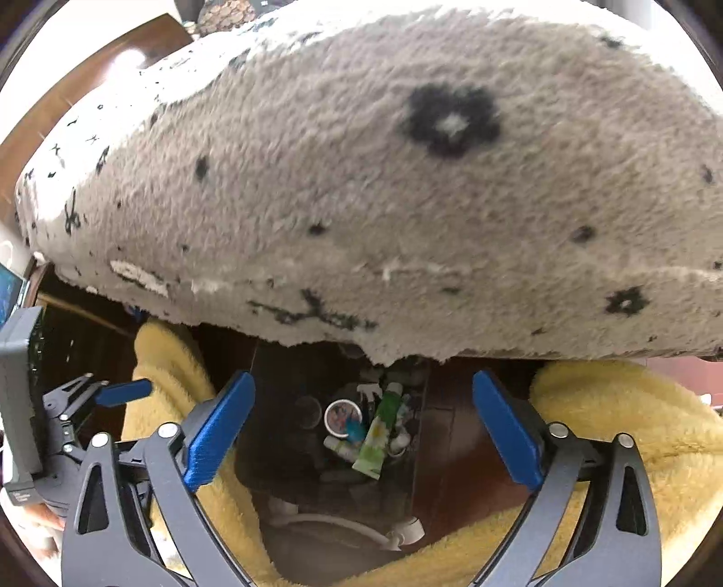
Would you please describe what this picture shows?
A gripper with blue pads is held in front of a fuzzy grey-beige blanket with dark flower patterns, with yellow fabric on both sides and a dark bin holding a green tube and other small items below.
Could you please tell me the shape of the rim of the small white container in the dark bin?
It is round.
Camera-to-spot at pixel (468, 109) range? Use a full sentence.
The camera sees the spot at pixel (468, 109) at a depth of 6.3 centimeters.
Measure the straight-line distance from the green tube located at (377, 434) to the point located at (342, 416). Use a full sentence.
distance from the green tube located at (377, 434) to the point located at (342, 416) is roughly 7.2 centimeters
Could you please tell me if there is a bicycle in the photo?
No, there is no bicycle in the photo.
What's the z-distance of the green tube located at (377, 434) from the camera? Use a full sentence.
The distance from the camera to the green tube located at (377, 434) is 39.2 centimeters.
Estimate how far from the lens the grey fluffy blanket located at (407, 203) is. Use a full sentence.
The distance from the camera to the grey fluffy blanket located at (407, 203) is 9.0 centimeters.
